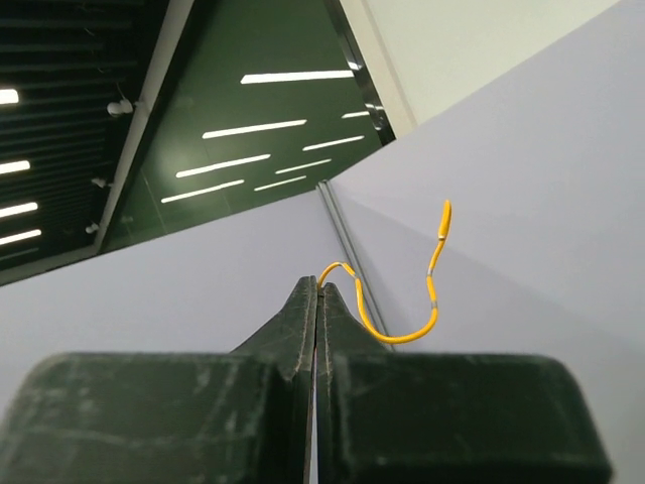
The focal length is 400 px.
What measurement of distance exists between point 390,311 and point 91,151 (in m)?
3.006

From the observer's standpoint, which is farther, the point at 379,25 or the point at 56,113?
the point at 56,113

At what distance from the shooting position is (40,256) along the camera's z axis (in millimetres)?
4225

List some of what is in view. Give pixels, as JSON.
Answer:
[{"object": "orange-yellow cable", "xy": [402, 339]}]

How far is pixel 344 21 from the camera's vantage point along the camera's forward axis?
113.1 cm

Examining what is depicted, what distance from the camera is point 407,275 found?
1.014 m

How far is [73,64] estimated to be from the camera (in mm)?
2052

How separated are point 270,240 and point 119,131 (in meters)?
2.436

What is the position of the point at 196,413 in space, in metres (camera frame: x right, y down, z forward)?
(-0.010, 0.014, 0.032)

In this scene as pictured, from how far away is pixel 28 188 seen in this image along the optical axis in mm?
3209

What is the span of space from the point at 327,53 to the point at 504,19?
0.649 metres

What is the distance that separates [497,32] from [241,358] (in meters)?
0.959

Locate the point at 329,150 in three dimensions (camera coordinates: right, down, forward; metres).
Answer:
(0.019, -0.341, 1.485)

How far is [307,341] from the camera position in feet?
0.287

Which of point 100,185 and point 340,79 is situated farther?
point 100,185

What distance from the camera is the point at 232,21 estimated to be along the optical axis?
65.56 inches

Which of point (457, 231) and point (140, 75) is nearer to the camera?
point (457, 231)

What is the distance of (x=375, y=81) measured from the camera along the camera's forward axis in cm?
108.7
